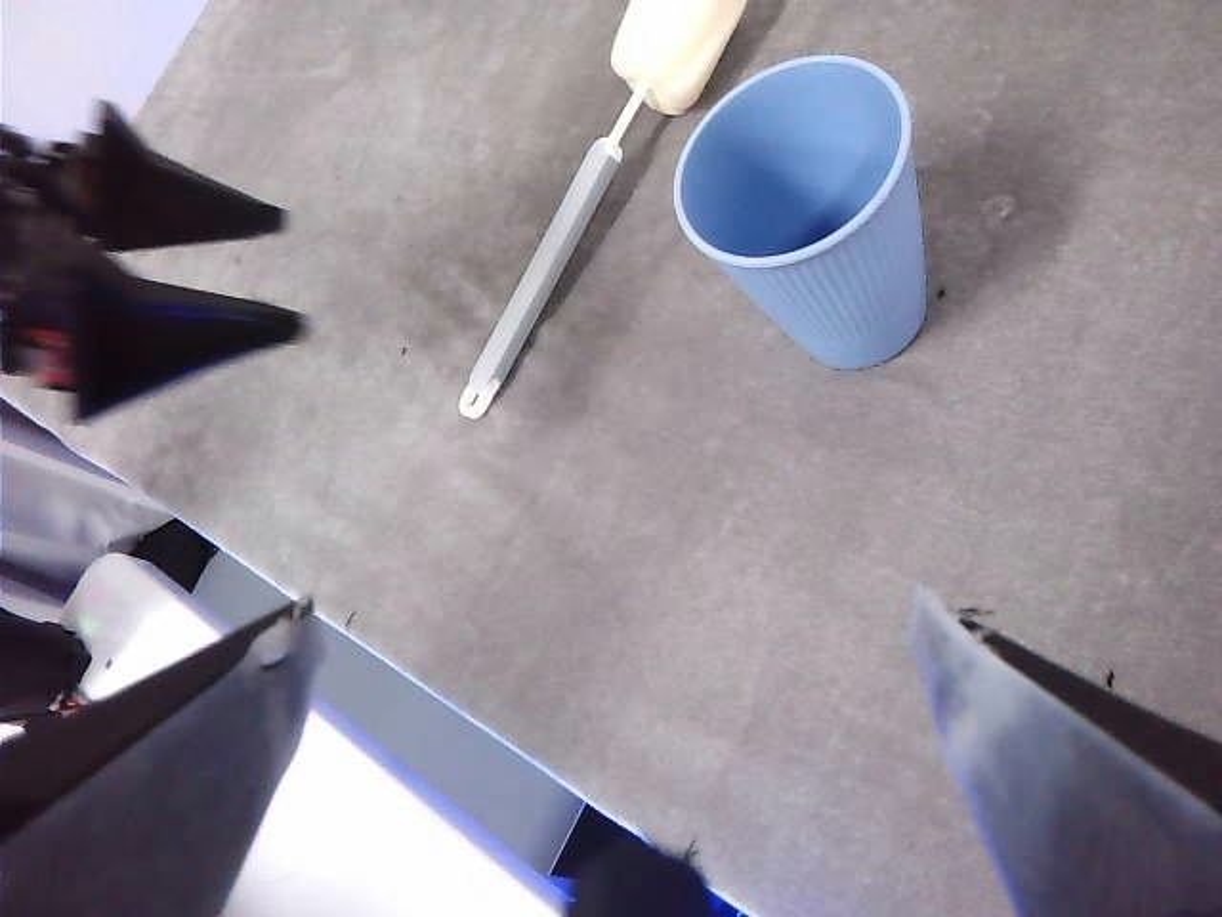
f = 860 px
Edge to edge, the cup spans 3.1 inches.
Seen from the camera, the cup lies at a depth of 14.0 inches.
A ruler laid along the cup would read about 4.6 inches.
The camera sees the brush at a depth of 18.4 inches.
